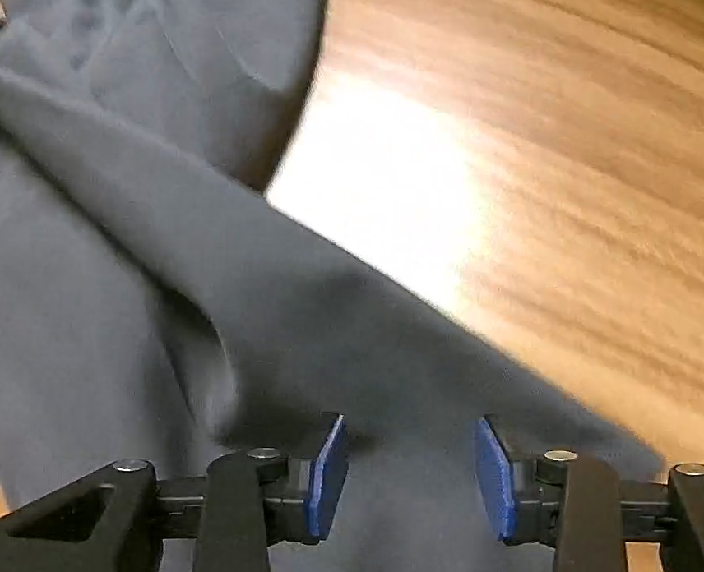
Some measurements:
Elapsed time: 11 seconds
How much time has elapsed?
11 seconds
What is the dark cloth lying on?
The dark gray cloth is lying on a wooden surface.
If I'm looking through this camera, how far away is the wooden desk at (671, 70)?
282 millimetres.
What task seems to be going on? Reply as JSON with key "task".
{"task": "handling a piece of cloth, possibly to fold or spread it"}
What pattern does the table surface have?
Streaky wood grain
